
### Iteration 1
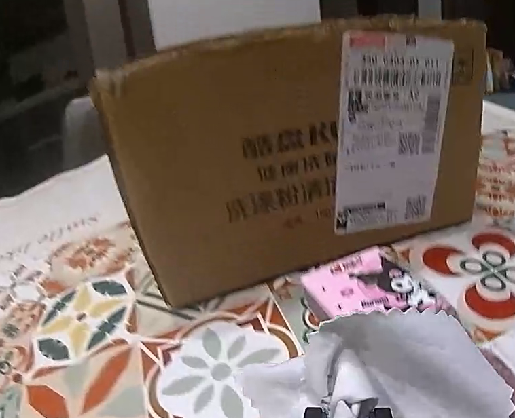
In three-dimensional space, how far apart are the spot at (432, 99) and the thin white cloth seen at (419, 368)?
18.4 cm
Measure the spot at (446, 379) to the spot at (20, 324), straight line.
31.5 cm
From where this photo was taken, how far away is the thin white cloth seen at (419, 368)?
10.4 cm
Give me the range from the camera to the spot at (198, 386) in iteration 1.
20.1 cm
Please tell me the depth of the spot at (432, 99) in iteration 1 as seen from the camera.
23.5 cm

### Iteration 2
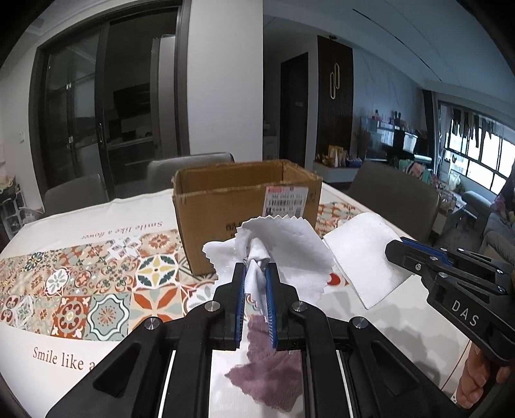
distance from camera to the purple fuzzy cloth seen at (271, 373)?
17.0 cm

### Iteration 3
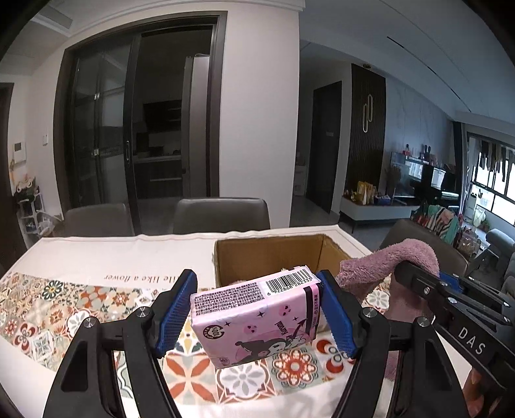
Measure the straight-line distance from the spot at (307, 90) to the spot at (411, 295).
390.9 cm
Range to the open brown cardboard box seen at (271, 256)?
40.0 cm
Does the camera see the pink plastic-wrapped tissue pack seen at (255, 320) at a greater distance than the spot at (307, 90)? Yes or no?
no

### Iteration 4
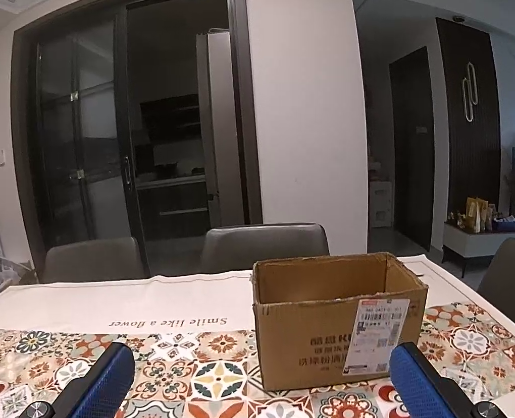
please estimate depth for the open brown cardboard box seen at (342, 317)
35.6 cm
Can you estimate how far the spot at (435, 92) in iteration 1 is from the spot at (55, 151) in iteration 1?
331.8 cm
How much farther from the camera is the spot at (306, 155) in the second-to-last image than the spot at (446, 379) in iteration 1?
352.5 cm
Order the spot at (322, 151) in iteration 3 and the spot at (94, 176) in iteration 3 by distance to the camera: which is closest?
the spot at (94, 176) in iteration 3
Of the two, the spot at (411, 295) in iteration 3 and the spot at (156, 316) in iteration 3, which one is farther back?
the spot at (411, 295) in iteration 3
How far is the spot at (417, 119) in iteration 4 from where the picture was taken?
286.9 cm
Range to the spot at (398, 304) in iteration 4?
35.3 cm
